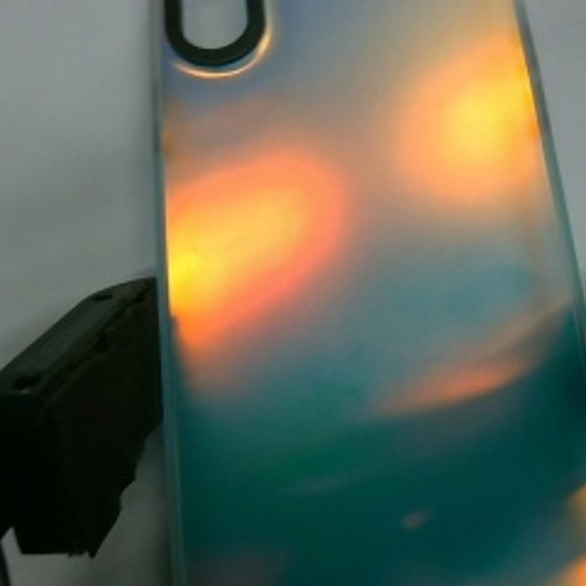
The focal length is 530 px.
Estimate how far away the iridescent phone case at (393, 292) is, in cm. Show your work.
Actual size ~ 7.0 cm
Opposite edges: (161, 297), (578, 289)
Size in the image = sqrt((578 - 161)**2 + (297 - 289)**2) = 417 px
Depth = focal length * actual size / size in the image = 530 * 7.0 / 417 = 8.9 cm
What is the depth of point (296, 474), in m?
0.085
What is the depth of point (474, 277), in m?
0.089
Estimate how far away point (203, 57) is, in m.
0.097
